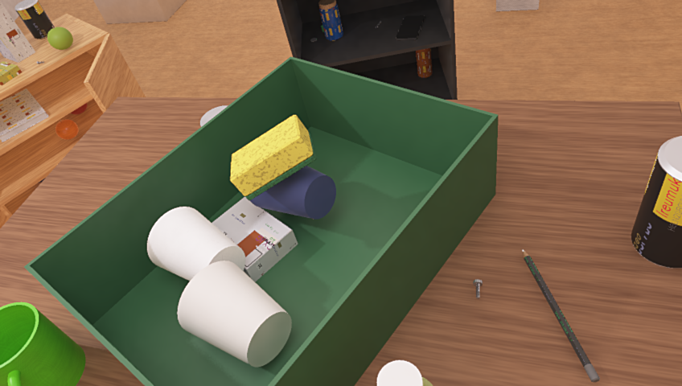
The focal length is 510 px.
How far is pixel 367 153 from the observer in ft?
2.299

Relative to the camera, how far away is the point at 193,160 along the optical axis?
2.027 ft

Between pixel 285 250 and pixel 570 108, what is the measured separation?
0.426m

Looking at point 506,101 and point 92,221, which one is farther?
point 506,101

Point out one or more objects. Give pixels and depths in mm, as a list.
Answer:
- box (256, 236): 595 mm
- cup (234, 314): 473 mm
- sponge (272, 158): 527 mm
- pencil (561, 319): 481 mm

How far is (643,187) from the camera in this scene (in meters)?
0.576

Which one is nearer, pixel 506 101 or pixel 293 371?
pixel 293 371

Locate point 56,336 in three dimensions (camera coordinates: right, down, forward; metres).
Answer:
(-0.289, 0.146, 0.521)

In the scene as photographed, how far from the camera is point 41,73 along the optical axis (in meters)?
1.540

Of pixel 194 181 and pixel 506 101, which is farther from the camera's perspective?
pixel 506 101

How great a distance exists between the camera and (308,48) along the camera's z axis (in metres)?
1.748

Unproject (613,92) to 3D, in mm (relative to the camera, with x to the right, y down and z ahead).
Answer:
(1097, -403, 2063)

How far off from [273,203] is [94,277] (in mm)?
213

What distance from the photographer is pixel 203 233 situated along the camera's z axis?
21.34 inches

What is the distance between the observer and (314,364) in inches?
16.00

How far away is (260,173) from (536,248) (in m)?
0.304

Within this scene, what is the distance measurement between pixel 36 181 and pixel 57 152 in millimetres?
127

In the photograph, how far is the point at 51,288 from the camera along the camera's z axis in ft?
1.571
